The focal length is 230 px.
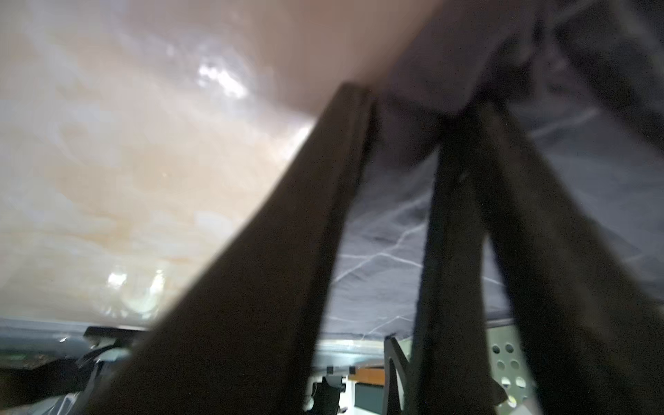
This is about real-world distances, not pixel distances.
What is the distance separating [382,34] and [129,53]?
7.8cm

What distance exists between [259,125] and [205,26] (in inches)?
1.28

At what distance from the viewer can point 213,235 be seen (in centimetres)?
14.7

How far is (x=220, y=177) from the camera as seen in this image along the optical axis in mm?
110

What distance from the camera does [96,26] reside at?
0.07 meters

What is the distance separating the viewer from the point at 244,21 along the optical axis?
0.222ft

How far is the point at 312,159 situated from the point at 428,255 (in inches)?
2.05

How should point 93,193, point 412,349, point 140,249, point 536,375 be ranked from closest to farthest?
point 536,375, point 412,349, point 93,193, point 140,249

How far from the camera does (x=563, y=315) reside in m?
0.05

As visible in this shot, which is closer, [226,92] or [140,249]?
[226,92]

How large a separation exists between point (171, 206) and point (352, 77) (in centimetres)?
11.2

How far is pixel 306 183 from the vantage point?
0.06 m

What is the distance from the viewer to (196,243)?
15.3 cm

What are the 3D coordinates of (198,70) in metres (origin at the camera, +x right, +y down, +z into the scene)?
(-0.043, -0.041, 0.076)

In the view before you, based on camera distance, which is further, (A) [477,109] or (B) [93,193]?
(B) [93,193]

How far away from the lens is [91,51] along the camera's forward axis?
2.77 inches

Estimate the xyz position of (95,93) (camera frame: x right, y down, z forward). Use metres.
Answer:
(-0.082, -0.036, 0.080)

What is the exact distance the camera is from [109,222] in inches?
5.33

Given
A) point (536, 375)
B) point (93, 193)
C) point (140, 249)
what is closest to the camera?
point (536, 375)

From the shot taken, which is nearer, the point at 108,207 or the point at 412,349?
the point at 412,349

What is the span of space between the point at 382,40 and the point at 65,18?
3.59 inches

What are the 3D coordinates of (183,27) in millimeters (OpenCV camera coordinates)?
(-42, -48, 67)

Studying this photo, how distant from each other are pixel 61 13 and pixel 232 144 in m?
0.05
